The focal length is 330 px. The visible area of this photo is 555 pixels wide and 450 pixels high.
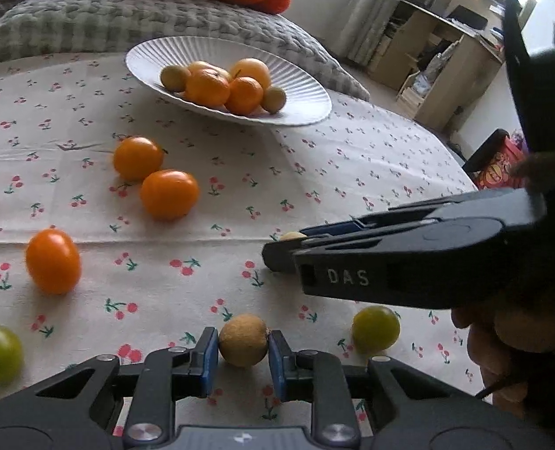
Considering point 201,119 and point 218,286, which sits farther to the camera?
point 201,119

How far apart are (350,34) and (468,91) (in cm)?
91.0

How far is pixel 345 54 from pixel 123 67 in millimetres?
2273

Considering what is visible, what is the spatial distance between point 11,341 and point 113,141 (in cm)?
18.2

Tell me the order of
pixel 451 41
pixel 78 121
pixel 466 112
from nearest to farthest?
pixel 78 121, pixel 451 41, pixel 466 112

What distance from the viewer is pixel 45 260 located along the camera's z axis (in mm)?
131

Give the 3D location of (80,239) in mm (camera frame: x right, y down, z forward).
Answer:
(-117, 6, 171)

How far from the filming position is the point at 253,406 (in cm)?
14.6

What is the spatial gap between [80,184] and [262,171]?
5.73 inches

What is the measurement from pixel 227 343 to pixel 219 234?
91 millimetres

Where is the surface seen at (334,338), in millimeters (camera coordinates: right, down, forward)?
(36, 69, 191)

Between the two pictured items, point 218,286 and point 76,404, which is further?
point 218,286

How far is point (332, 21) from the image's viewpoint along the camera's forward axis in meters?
2.154

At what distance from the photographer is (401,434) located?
0.054 metres

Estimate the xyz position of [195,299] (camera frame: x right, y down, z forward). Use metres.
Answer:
(-0.046, 0.041, 0.176)

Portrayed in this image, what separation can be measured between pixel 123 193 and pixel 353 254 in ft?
0.542

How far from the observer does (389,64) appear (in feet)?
7.136

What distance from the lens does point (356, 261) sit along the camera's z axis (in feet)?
0.366

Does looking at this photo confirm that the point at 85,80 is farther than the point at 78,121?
Yes

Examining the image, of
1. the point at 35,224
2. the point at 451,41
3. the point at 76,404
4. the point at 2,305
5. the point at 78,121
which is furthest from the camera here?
the point at 451,41

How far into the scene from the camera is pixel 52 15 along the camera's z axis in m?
0.280

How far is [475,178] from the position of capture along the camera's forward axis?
153.2 cm

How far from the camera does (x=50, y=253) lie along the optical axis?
0.438ft
